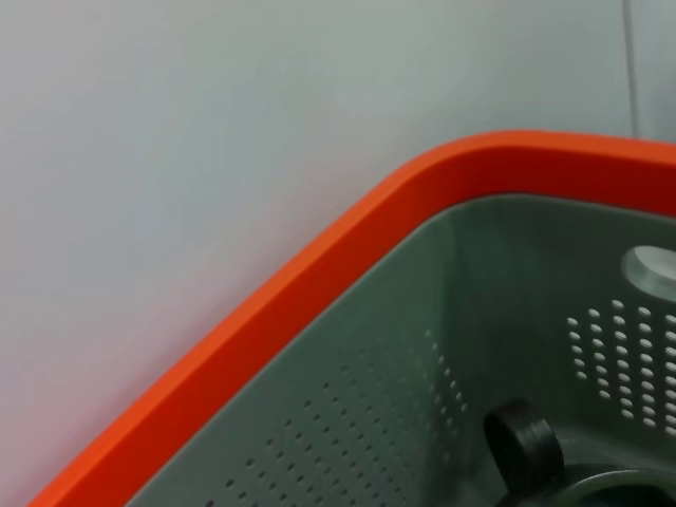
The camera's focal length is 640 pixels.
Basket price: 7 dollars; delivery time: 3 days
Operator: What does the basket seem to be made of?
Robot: It seems to be made of plastic.
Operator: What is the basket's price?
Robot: 7 dollars
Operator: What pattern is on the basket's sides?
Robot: Rows of small holes
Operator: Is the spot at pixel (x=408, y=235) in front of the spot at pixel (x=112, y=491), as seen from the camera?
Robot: No
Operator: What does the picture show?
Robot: A close view into a grey-green basket with an orange-red rim and dark objects inside, against a pale surface.
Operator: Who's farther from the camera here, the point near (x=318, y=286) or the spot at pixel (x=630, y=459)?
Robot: The spot at pixel (x=630, y=459) is more distant.
